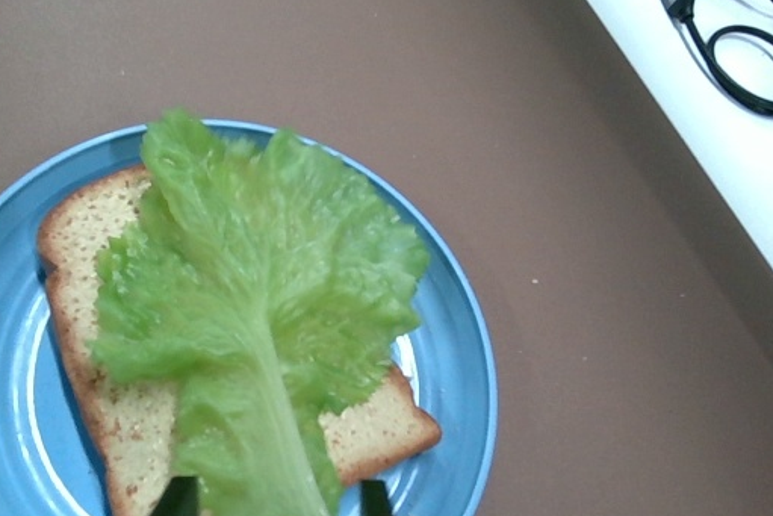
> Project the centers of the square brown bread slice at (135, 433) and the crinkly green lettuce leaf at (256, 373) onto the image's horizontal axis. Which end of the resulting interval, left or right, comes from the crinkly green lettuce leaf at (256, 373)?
right
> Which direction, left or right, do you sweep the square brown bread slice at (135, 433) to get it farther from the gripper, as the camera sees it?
left
